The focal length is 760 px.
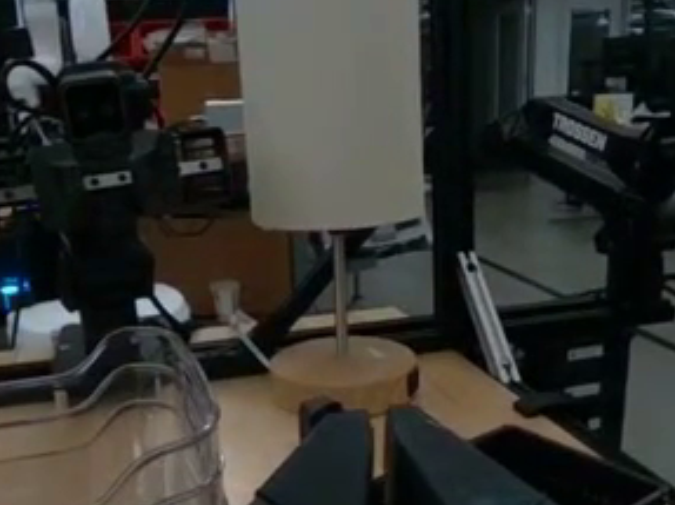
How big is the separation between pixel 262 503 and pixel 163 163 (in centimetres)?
51.3

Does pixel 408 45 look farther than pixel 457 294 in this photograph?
No

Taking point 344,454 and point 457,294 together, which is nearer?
point 344,454

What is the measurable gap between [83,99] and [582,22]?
16.511ft

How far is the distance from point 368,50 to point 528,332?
0.396 metres

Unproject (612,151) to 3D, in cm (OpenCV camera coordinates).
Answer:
(30.7, -11.2, 86.9)

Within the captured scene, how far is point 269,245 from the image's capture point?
2588mm

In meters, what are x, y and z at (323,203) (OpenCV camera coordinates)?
(-0.012, -0.040, 0.646)

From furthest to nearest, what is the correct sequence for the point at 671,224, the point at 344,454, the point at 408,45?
1. the point at 671,224
2. the point at 408,45
3. the point at 344,454

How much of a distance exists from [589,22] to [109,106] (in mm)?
5050

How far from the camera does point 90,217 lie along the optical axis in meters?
0.556

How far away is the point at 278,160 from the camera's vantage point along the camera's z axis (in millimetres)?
650

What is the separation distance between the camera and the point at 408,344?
0.868 metres

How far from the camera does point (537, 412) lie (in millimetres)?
708

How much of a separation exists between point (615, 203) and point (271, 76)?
1.445 ft

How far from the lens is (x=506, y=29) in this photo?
16.337ft

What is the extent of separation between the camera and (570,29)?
507.5 centimetres

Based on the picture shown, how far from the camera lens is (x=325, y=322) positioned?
86.8cm

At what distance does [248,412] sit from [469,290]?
0.281 m

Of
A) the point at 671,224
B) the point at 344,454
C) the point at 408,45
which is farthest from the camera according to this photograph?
the point at 671,224

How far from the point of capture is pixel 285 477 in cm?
7.7

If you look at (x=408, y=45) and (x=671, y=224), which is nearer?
(x=408, y=45)

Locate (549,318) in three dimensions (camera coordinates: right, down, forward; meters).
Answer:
(0.242, 0.077, 0.878)
